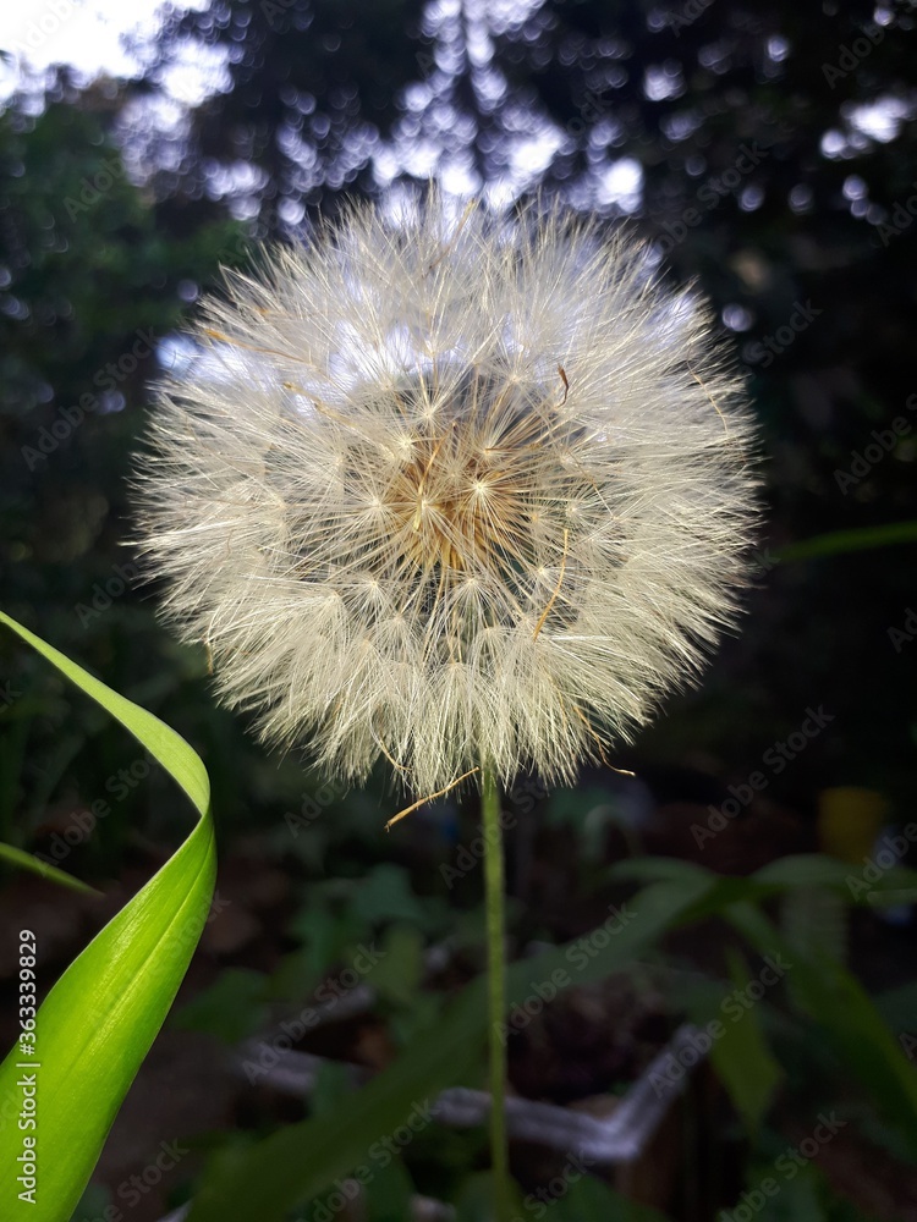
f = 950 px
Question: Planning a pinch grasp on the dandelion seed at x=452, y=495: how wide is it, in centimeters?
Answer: around 4.5 centimeters

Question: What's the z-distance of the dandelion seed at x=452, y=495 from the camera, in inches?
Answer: around 2.7 inches

